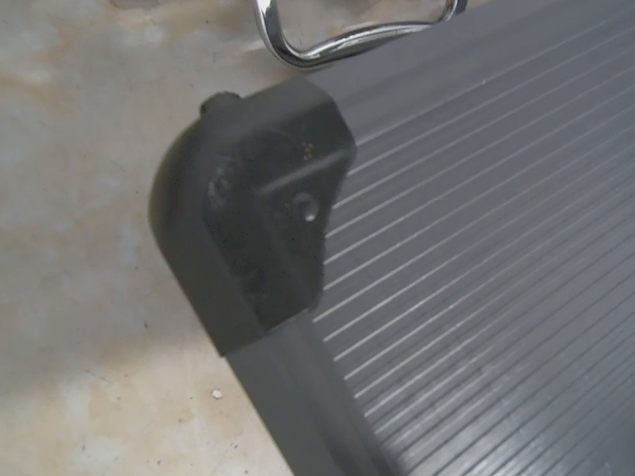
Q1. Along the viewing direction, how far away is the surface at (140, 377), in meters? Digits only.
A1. 0.177

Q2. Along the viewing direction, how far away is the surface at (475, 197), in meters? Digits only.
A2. 0.104

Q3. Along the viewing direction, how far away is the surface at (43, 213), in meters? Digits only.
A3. 0.180

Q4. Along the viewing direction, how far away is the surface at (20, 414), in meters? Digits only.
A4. 0.171

